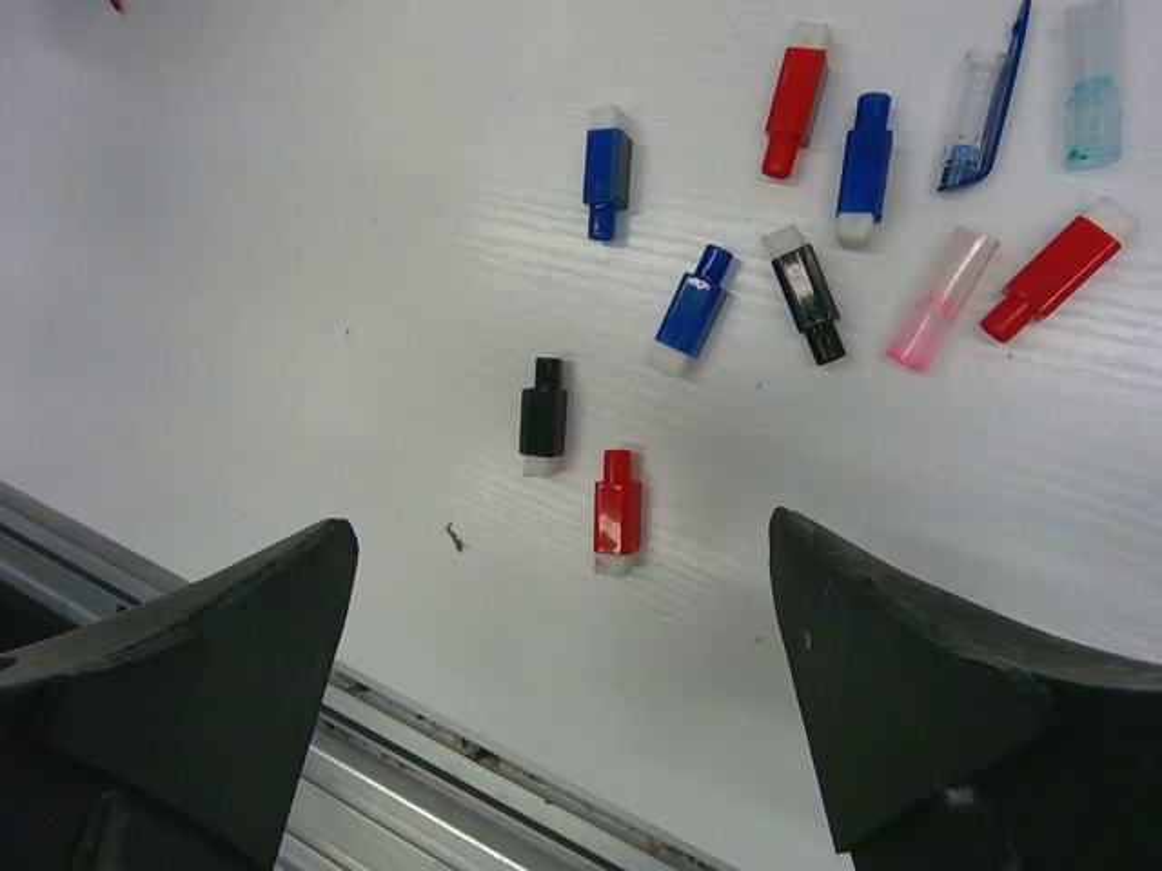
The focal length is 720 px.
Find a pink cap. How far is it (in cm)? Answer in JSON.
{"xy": [970, 249], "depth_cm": 18.7}
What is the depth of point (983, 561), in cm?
19.8
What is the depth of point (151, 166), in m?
0.320
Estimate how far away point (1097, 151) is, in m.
0.175
